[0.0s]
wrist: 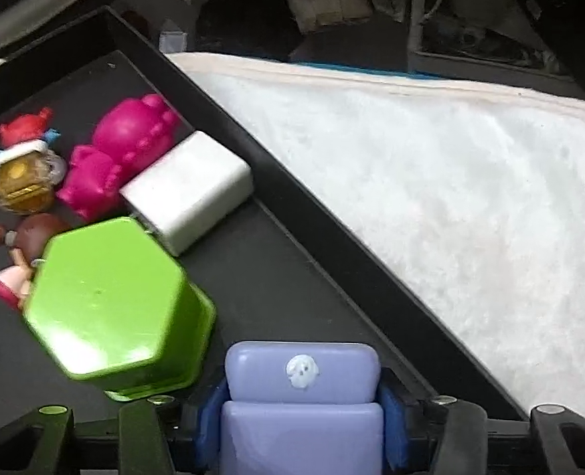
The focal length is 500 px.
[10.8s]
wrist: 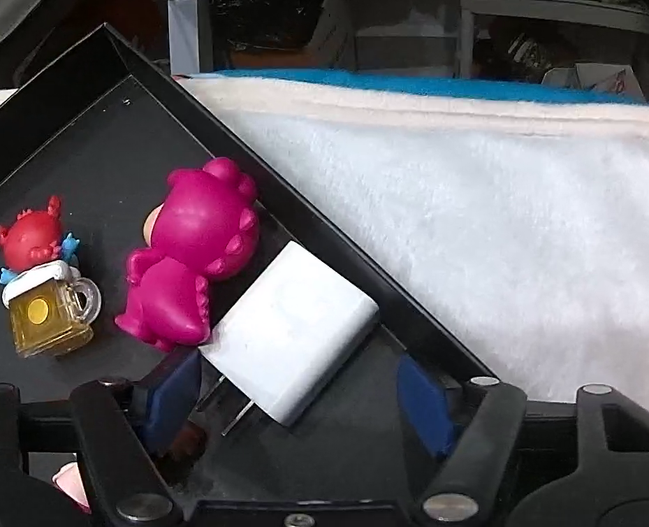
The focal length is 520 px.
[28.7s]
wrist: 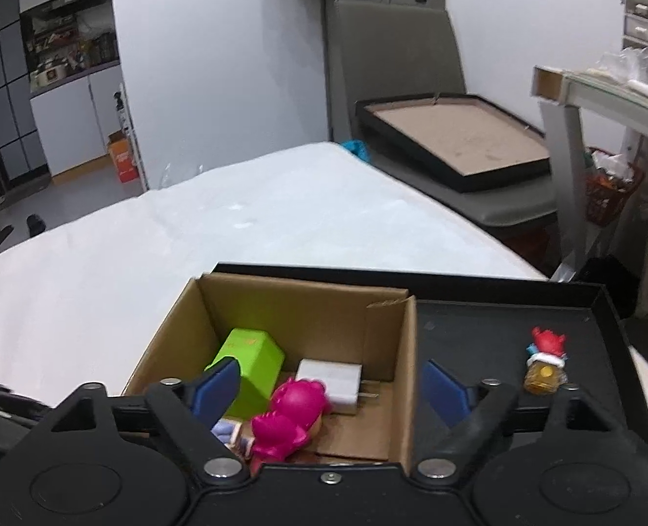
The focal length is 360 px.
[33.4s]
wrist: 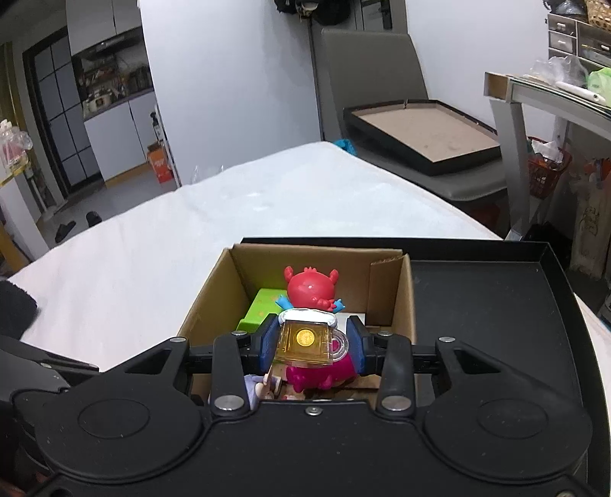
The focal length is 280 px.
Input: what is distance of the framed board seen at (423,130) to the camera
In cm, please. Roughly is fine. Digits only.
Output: 71
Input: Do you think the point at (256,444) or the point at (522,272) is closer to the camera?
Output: point at (256,444)
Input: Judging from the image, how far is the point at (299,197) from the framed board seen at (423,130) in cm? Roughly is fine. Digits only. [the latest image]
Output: 45
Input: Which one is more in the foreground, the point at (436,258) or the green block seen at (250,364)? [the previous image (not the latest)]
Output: green block seen at (250,364)
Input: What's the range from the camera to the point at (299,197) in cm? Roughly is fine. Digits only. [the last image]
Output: 51
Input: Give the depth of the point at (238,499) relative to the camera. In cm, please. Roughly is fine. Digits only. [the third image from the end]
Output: 15
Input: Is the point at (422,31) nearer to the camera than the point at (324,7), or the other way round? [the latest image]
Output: point at (422,31)
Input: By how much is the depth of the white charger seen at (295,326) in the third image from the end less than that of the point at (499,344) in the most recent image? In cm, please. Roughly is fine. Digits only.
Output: 8
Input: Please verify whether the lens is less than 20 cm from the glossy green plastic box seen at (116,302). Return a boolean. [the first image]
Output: True
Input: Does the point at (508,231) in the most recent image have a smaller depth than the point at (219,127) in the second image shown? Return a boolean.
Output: False
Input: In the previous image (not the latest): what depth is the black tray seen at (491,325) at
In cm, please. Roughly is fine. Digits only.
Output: 32
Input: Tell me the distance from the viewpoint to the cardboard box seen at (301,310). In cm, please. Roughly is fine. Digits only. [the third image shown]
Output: 25
